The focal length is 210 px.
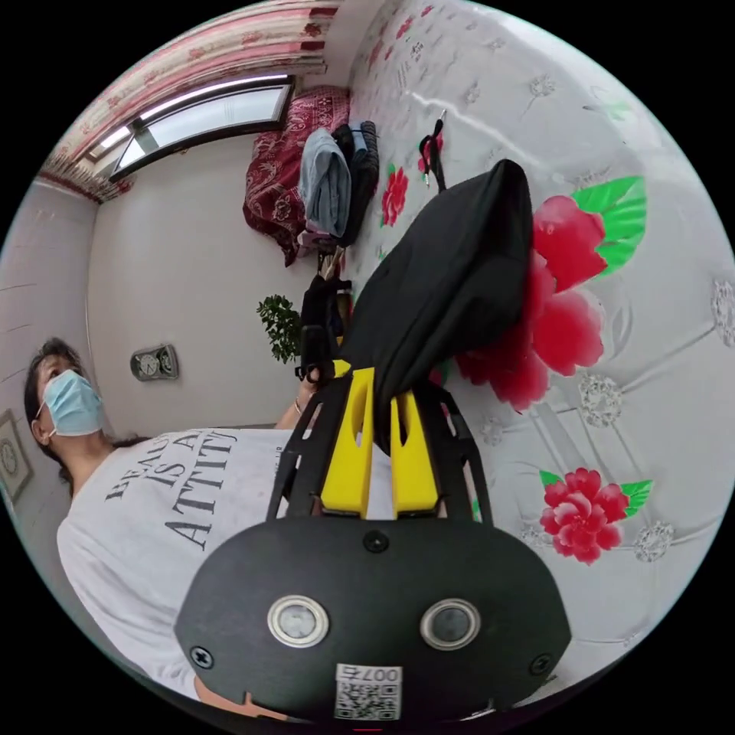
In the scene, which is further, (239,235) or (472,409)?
(239,235)

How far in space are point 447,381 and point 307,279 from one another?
1634 millimetres

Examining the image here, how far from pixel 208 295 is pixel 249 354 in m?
0.606

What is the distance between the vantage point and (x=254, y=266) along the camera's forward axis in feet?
4.756

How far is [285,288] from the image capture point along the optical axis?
1.570 metres

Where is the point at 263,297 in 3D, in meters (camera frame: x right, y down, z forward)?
(-0.830, -0.620, 1.541)

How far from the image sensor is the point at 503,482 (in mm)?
182

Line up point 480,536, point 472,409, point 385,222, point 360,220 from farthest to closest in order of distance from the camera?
point 360,220 → point 385,222 → point 472,409 → point 480,536

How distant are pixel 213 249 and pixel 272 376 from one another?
46.69 inches

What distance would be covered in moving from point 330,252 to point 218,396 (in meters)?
1.517

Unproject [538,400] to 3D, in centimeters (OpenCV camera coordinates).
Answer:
(14.7, 2.2, 14.9)

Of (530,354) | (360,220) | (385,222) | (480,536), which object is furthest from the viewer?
(360,220)

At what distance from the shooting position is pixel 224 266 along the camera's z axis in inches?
53.87

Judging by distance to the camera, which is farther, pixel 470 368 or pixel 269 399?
pixel 269 399

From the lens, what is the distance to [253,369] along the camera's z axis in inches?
65.69

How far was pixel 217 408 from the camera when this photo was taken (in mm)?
1655

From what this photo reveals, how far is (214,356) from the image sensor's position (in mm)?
1532

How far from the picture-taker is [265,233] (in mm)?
1384

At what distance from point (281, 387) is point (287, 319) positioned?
746 millimetres

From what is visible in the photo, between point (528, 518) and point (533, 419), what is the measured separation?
0.329ft

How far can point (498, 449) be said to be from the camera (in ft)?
0.635

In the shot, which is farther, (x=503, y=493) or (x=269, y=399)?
(x=269, y=399)

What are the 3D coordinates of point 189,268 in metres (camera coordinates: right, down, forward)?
(-1.433, -0.857, 1.243)
